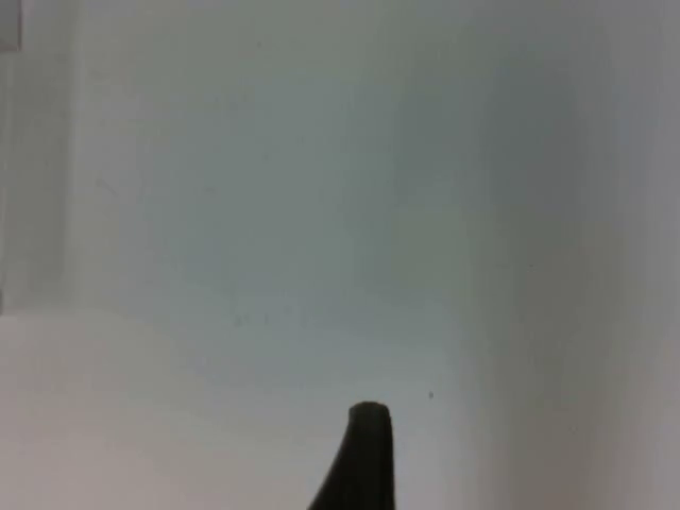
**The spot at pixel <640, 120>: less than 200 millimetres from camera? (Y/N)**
N

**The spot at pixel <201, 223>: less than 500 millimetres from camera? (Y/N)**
Y

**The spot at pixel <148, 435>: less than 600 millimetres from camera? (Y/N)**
Y

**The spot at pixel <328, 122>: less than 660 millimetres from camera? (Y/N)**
Y

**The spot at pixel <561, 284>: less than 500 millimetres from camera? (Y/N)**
Y

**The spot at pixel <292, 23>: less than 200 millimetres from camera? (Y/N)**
N

